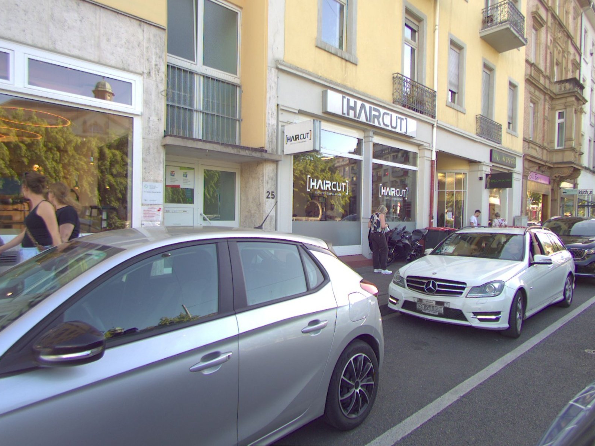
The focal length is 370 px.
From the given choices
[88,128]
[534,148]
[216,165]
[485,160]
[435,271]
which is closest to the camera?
[435,271]

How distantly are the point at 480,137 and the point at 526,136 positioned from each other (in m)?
5.60

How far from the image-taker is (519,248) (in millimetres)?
6466

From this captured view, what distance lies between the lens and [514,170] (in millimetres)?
17888

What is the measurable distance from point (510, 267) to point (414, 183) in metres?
7.52

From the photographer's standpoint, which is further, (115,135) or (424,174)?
(424,174)

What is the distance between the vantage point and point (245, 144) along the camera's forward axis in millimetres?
7046

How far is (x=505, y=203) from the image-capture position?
18168 mm

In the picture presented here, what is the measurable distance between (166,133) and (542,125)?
69.1 ft

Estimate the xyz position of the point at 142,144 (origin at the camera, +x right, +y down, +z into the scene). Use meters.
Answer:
(-2.54, -1.23, 5.94)

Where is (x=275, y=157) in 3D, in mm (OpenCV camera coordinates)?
(-471, -1317, 7608)

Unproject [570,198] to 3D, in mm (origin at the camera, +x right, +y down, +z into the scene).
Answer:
(18877, -1677, 26315)

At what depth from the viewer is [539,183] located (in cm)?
1995

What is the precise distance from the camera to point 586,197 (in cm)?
2796

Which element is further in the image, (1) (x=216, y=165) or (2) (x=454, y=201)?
(2) (x=454, y=201)

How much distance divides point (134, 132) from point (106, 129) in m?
2.30

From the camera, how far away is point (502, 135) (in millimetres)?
16335

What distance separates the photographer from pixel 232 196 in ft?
28.1

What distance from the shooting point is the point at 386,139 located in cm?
1096

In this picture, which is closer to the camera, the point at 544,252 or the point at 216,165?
the point at 544,252

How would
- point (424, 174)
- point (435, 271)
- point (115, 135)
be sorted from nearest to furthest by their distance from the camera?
point (435, 271)
point (115, 135)
point (424, 174)

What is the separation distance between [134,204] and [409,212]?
8.87m

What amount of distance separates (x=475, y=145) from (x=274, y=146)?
1018 cm
